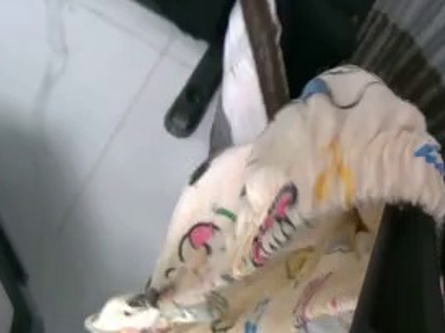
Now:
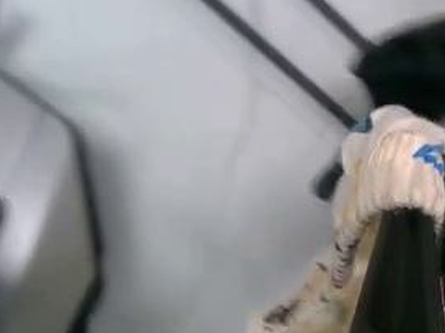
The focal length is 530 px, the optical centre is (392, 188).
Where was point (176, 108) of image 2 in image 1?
out of view
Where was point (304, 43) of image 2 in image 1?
out of view
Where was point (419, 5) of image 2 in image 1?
out of view
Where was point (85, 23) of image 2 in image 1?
out of view
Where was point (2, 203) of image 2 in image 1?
out of view
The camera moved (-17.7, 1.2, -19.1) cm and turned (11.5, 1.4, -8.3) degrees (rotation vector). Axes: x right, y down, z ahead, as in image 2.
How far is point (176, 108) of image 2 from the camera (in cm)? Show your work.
In image 1: out of view, so can't triangulate
Estimated depth ≈ 80.3 cm
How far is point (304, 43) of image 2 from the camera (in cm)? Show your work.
In image 1: out of view, so can't triangulate
Estimated depth ≈ 92.8 cm
